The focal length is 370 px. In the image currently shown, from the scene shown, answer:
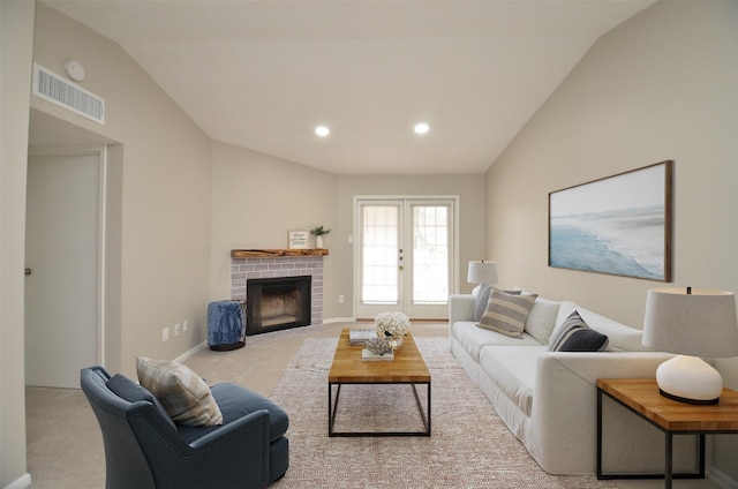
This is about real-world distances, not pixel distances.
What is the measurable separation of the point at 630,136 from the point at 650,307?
1.65 m

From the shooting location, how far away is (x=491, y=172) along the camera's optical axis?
5.68 metres

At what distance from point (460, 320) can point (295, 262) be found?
260 cm

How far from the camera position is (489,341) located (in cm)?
318

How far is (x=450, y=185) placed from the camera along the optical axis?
5.98 meters

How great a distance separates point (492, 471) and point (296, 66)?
347 centimetres

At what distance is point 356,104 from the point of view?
13.2ft

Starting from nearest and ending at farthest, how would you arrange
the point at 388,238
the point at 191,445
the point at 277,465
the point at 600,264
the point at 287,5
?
the point at 191,445, the point at 277,465, the point at 287,5, the point at 600,264, the point at 388,238

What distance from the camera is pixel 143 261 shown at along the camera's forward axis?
3.37 metres

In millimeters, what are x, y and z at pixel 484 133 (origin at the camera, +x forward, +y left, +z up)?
(4660, -1473, 1414)

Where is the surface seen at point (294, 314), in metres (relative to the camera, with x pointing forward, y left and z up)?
(5.60, 1.14, -1.07)

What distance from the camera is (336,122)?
4.40 meters

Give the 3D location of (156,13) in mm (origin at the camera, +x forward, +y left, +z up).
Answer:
(2639, 1531, 1664)

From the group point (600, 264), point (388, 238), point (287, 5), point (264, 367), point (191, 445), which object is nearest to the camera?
point (191, 445)

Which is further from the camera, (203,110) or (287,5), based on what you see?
(203,110)

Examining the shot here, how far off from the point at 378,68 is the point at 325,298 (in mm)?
3570

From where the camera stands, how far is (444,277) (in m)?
6.02

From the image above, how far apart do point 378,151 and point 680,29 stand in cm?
340

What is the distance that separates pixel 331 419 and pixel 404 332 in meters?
0.83

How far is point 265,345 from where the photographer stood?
4570 mm

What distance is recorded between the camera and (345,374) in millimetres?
2408

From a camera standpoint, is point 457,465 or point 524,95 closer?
point 457,465

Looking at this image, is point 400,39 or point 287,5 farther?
point 400,39
